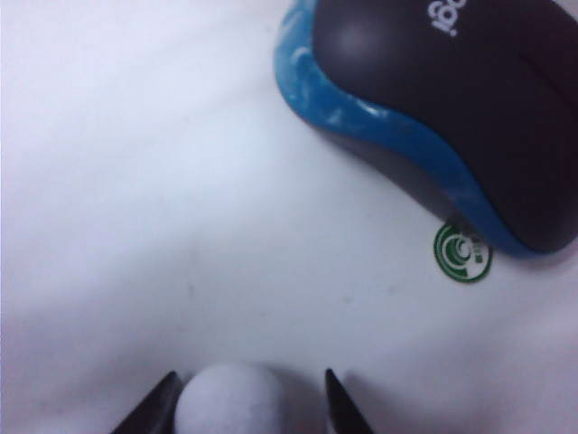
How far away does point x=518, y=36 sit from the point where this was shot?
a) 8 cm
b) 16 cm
a)
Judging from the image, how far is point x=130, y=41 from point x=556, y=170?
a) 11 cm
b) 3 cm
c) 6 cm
a)
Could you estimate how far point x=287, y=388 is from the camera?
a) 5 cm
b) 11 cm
b)
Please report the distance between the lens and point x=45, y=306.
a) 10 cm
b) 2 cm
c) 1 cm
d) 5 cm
a)
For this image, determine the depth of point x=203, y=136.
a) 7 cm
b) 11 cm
b)
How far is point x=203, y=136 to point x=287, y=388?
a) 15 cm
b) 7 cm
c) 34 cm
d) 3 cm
b)
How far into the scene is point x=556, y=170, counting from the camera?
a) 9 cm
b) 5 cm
a)
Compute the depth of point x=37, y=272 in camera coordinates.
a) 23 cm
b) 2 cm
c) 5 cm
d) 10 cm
d)
